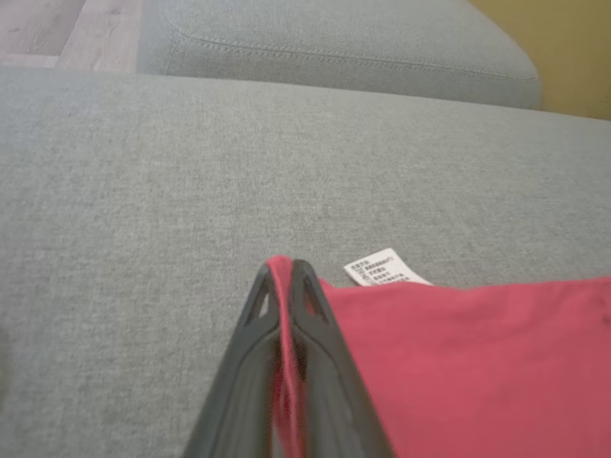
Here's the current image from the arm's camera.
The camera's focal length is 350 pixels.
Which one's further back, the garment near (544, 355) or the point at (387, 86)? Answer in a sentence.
Between the garment near (544, 355) and the point at (387, 86), the greater distance from the camera belongs to the point at (387, 86).

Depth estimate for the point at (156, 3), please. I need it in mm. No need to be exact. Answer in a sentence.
In camera coordinates, the point at (156, 3) has a depth of 418 mm.

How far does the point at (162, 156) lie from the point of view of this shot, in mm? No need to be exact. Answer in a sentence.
From the viewpoint of this photo, the point at (162, 156) is 173 mm away.

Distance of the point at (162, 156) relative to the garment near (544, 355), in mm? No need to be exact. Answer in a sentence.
The garment near (544, 355) and the point at (162, 156) sit about 186 mm from each other.

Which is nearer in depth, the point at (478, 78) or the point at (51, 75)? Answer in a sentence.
For the point at (478, 78) versus the point at (51, 75), closer to the camera is the point at (51, 75).

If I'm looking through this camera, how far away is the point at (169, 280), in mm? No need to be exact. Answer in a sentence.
The range from the camera to the point at (169, 280) is 126 mm.

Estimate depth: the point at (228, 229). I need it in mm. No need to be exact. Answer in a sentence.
The point at (228, 229) appears at a camera distance of 148 mm.

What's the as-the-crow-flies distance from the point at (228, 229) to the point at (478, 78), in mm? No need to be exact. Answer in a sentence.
Going straight from the point at (228, 229) to the point at (478, 78) covers 463 mm.

